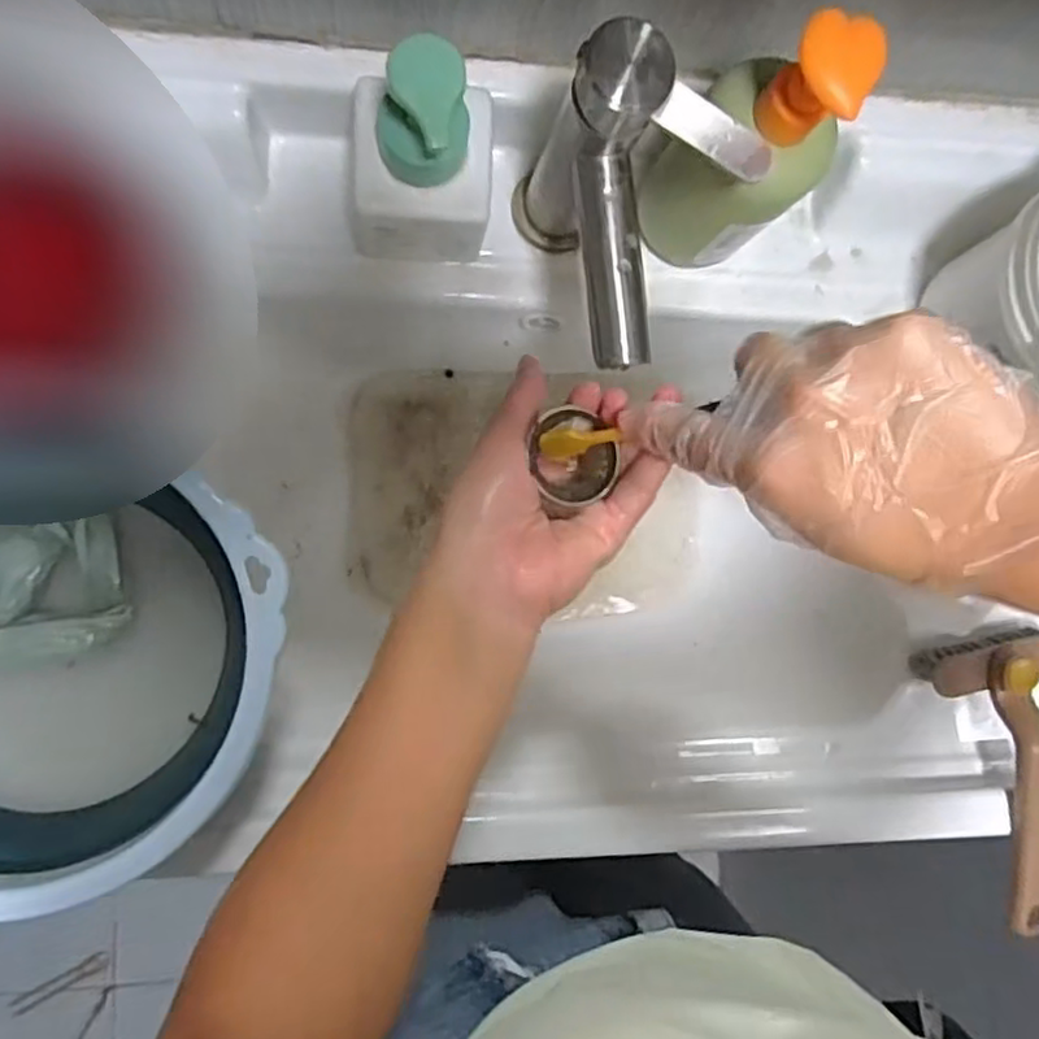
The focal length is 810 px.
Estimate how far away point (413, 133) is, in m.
0.382
